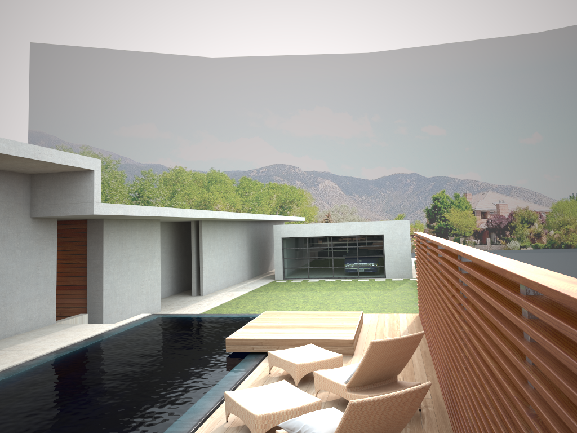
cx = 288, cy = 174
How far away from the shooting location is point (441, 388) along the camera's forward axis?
5.76 metres

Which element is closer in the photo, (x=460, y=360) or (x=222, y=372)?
(x=460, y=360)

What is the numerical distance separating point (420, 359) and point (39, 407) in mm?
4943

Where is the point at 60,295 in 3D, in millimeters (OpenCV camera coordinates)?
(-6205, 3270, 13523)

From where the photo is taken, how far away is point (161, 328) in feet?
33.1

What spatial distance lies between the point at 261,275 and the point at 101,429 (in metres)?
23.2

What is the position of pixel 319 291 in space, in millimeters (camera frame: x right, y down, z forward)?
(1253, 4688, 19949)

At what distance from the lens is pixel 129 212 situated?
1163 cm

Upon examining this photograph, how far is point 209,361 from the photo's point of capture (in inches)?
294

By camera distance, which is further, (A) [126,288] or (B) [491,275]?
(A) [126,288]

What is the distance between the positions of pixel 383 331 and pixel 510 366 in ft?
23.6

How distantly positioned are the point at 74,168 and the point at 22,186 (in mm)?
1377

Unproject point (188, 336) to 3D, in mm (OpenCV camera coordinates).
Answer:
(-1856, 3007, 9238)

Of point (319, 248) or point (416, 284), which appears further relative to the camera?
point (319, 248)

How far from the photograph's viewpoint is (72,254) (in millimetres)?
14201

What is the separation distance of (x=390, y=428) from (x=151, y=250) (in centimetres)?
1314

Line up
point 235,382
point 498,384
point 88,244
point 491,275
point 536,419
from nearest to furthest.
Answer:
point 536,419 < point 498,384 < point 491,275 < point 235,382 < point 88,244

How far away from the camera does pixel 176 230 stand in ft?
69.3

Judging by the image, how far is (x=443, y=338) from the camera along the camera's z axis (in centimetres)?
529

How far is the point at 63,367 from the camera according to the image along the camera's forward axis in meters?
7.44

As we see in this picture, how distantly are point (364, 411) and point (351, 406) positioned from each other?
0.15 m

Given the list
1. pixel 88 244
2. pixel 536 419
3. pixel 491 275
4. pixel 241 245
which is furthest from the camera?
pixel 241 245

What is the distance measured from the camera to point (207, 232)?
20516mm
